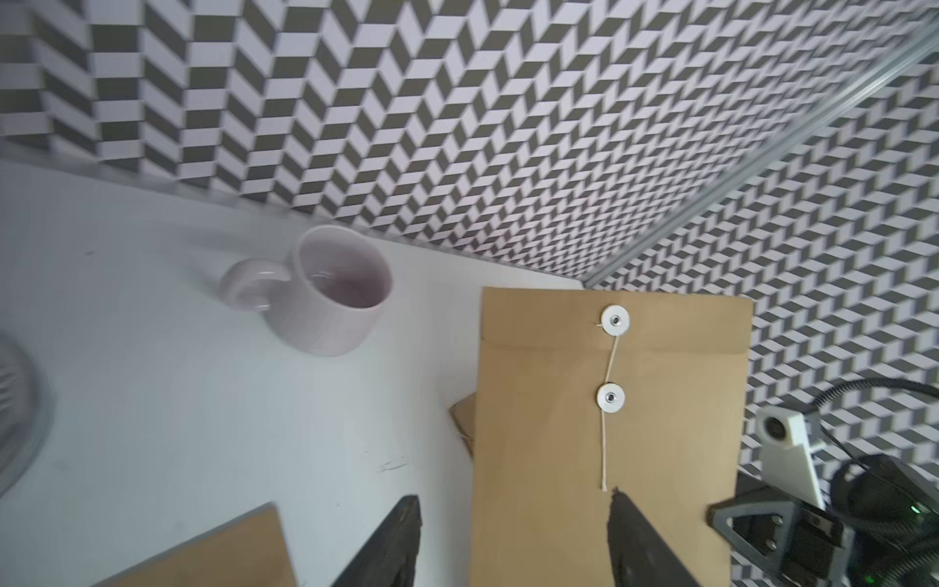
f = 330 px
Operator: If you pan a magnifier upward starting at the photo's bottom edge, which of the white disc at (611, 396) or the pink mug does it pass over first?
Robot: The white disc.
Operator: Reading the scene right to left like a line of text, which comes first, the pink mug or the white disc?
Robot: The white disc.
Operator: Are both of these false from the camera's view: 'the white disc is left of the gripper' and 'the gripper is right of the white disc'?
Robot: Yes.
